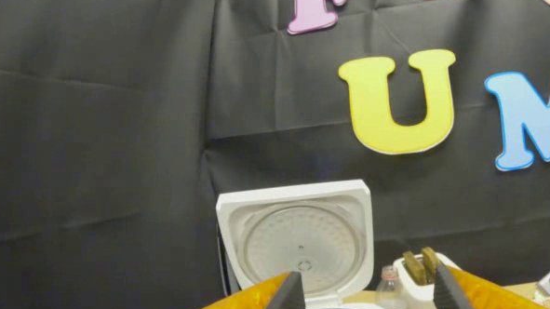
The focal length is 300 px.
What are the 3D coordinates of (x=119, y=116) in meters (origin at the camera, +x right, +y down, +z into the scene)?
(-0.479, -0.115, 0.806)

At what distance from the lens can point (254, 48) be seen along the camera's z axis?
3.543 ft

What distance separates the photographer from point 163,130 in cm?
95.3

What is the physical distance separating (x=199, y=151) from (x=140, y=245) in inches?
17.74

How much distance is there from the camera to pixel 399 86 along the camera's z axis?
32.41 inches

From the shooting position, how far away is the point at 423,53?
777 millimetres

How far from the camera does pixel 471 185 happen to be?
0.704 m

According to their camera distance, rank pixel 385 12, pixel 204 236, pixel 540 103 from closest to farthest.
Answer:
1. pixel 540 103
2. pixel 385 12
3. pixel 204 236

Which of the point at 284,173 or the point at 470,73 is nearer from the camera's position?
the point at 470,73

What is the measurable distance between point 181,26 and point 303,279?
1051 millimetres

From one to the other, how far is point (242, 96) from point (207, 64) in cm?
25.4

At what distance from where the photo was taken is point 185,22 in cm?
104.7

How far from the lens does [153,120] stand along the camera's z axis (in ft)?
3.018

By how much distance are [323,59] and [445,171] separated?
578 millimetres

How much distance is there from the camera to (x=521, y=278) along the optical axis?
0.606 meters

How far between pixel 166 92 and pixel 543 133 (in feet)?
3.983

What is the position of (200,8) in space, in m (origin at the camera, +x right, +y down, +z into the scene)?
(-0.367, -0.685, 1.123)

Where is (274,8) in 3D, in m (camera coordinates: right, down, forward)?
(-0.040, -0.649, 1.063)

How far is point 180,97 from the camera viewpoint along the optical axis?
103.0 centimetres

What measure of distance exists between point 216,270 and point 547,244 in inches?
44.64

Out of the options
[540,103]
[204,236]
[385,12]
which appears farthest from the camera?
[204,236]

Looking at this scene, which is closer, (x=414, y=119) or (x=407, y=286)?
(x=407, y=286)

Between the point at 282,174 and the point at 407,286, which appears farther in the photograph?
the point at 282,174
